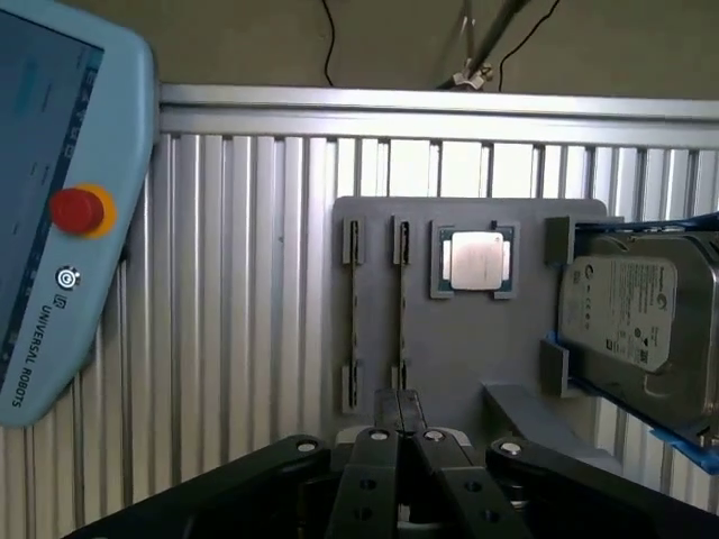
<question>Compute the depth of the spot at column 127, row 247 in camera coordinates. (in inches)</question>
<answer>13.6 in, roughly.</answer>
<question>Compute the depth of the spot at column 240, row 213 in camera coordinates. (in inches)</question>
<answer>13.6 in, roughly.</answer>
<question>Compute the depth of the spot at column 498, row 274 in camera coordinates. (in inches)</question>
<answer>12.8 in, roughly.</answer>
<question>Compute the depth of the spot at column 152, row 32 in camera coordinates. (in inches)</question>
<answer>45.4 in, roughly.</answer>
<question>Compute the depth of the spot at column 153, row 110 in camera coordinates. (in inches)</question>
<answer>11.8 in, roughly.</answer>
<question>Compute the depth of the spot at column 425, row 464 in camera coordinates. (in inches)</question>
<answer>3.8 in, roughly.</answer>
